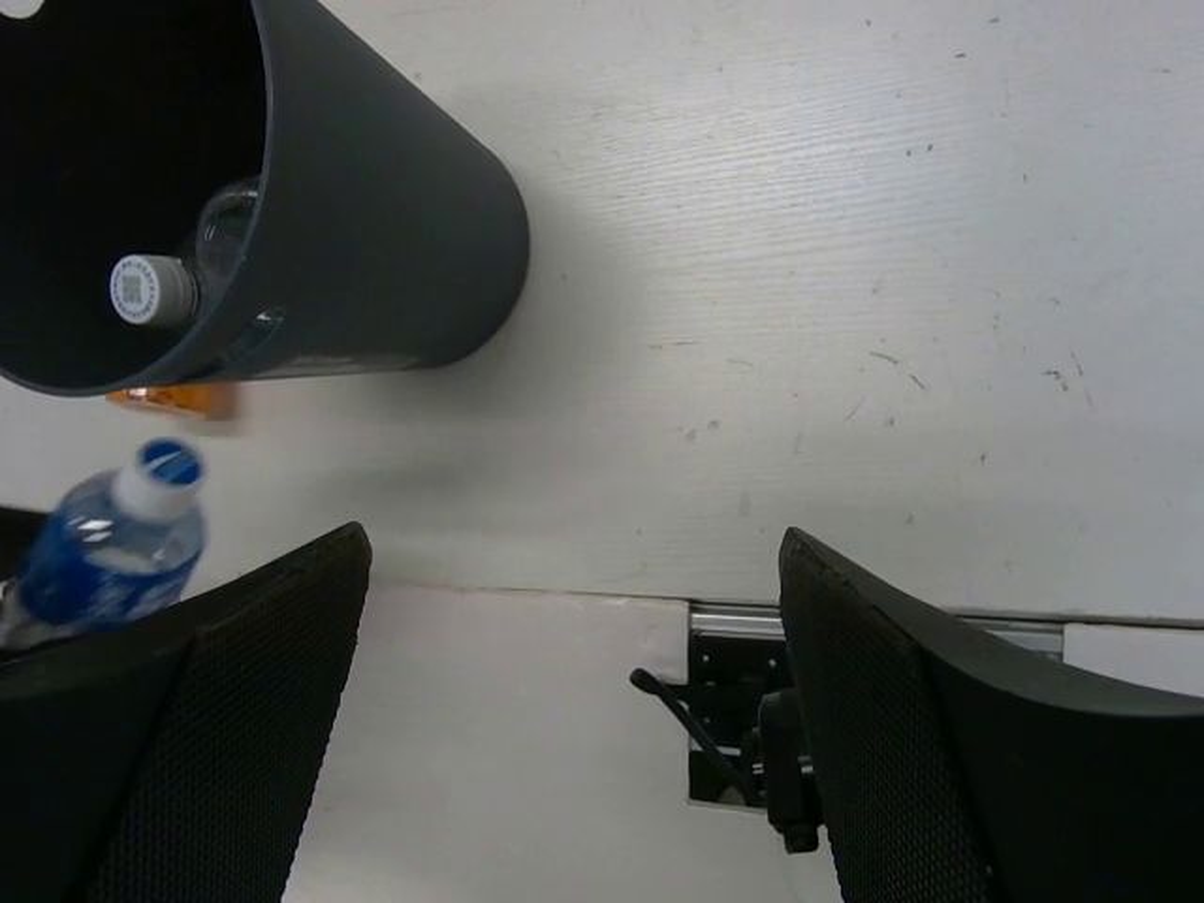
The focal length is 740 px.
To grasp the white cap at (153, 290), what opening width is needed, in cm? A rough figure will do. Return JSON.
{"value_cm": 4}
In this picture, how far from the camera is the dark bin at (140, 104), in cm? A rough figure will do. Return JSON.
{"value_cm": 34}
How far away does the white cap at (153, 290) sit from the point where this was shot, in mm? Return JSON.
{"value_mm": 308}
